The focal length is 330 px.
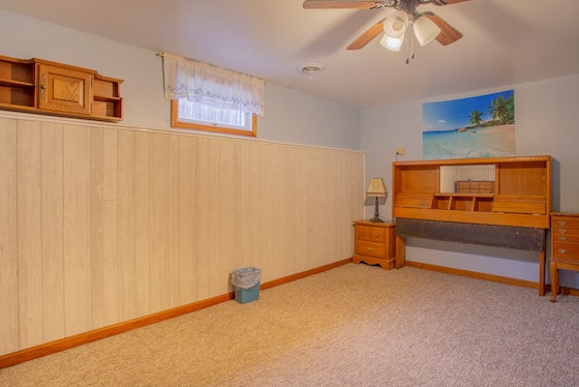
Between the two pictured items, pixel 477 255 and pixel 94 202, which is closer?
pixel 94 202

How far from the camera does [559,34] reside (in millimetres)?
2584

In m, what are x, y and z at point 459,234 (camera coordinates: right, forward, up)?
(2.04, 4.01, -0.49)

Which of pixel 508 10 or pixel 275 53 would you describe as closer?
pixel 508 10

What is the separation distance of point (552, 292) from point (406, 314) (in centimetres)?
160

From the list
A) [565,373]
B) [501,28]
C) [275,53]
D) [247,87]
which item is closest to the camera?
[565,373]

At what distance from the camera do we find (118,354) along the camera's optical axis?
2.35 meters

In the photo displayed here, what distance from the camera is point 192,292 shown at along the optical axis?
3.14 m

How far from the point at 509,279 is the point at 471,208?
94 centimetres

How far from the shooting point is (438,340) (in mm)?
2532

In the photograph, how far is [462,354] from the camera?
2.34 meters

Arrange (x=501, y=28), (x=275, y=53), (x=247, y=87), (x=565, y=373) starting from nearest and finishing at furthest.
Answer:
(x=565, y=373) < (x=501, y=28) < (x=275, y=53) < (x=247, y=87)

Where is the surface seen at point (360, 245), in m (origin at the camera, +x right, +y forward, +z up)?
(1.04, 4.90, -0.76)

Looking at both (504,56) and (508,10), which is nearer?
(508,10)

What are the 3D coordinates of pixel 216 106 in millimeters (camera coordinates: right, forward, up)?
(-760, 3464, 912)

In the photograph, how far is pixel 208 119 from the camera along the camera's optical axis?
3.46 metres

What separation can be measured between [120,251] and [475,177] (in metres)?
3.97

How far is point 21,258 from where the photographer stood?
225 cm

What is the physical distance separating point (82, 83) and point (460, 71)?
11.6 ft

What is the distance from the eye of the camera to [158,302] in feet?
9.54

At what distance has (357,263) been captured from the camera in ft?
16.1

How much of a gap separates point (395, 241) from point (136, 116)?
11.9 ft

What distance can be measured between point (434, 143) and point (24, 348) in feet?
15.6
